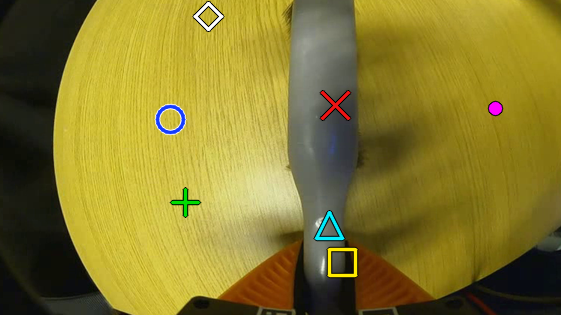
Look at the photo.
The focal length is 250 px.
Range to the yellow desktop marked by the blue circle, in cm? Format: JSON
{"answer_cm": 17}

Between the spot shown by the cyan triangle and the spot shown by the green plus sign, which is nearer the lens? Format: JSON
{"answer": "spot shown by the cyan triangle"}

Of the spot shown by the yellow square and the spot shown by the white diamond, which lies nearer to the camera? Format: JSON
{"answer": "spot shown by the yellow square"}

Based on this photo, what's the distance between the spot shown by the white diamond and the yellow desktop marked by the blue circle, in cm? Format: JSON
{"answer_cm": 11}

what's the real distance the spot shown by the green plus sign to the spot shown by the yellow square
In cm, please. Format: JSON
{"answer_cm": 12}

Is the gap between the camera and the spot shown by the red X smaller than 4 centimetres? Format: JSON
{"answer": false}

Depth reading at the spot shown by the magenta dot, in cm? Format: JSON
{"answer_cm": 14}

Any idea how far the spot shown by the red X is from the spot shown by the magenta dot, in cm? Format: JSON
{"answer_cm": 16}

